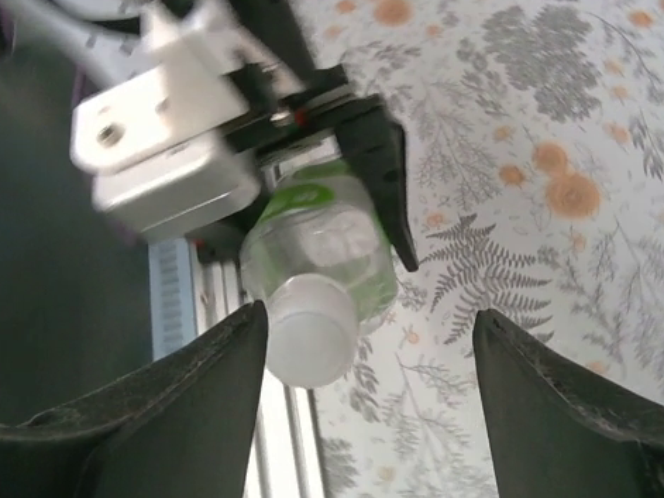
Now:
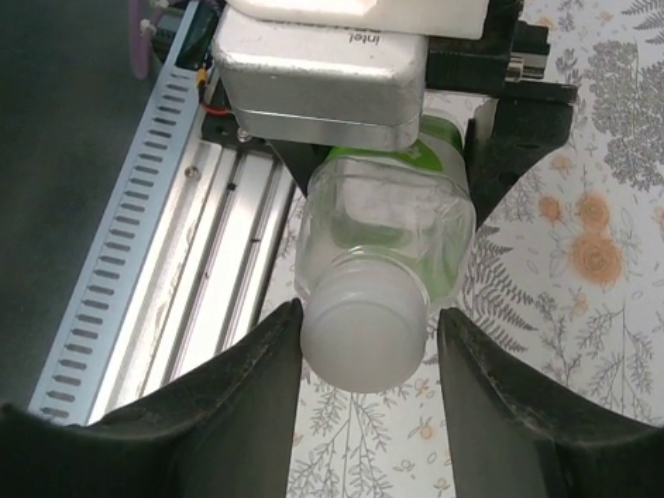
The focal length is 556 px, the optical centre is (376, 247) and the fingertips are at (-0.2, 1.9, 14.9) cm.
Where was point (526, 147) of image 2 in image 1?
[372, 154]
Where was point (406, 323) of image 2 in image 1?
[330, 318]
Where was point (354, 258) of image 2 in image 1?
[287, 287]
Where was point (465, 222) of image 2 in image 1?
[361, 226]
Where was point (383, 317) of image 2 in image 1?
[311, 319]
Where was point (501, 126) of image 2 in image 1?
[345, 146]
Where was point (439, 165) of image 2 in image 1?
[332, 195]
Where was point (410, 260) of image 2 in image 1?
[330, 272]
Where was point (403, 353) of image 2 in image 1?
[332, 342]
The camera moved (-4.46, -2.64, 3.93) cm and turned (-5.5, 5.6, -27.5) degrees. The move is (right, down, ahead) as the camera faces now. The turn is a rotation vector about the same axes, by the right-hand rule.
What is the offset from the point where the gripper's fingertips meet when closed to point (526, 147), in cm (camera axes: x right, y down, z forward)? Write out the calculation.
Match in image 1: (372, 154)
Lens distortion: small
Corrected for the turn = (372, 154) rotated by (5.5, -5.6, 27.5) degrees = (376, 96)
Disparity in x = 376 - 526 = -150 px
Pixels from centre = 376 - 376 = 0 px
Depth = (focal length * move right - pixels from centre * move ahead) / disparity = (556 * (-4.46) - 0 * 3.93) / (-150) = (-2479.76 - 0) / (-150) = -2479.76 / (-150) = 16.5 cm
Right of the camera = (x - centre x) * depth / focal length = (526 - 376) * 16.5 / 556 = 4.5 cm
Down from the camera = (y - centre y) * depth / focal length = (147 - 247) * 16.5 / 556 = -3.0 cm
From the fingertips = (right, down, depth) - fingertips = (4.5, -3.0, 16.5) - (-0.2, 1.9, 14.9) = (4.7, -4.9, 1.6) cm
Would closing now pinch that exact spot? no
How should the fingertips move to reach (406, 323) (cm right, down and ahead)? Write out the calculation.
Match in image 1: (330, 318)
Lens distortion: small
Corrected for the turn = (330, 318) rotated by (5.5, -5.6, 27.5) degrees = (262, 225)
Disparity in x = 262 - 406 = -144 px
Pixels from centre = 262 - 376 = -114 px
Depth = (focal length * move right - pixels from centre * move ahead) / disparity = (556 * (-4.46) - (-114) * 3.93) / (-144) = (-2479.76 - (-448.02)) / (-144) = -2031.74 / (-144) = 14.1 cm
Right of the camera = (x - centre x) * depth / focal length = (406 - 376) * 14.1 / 556 = 0.8 cm
Down from the camera = (y - centre y) * depth / focal length = (323 - 247) * 14.1 / 556 = 1.9 cm
From the fingertips = (right, down, depth) - fingertips = (0.8, 1.9, 14.1) - (-0.2, 1.9, 14.9) = (1.0, 0.0, -0.8) cm
Would closing now pinch that exact spot? yes
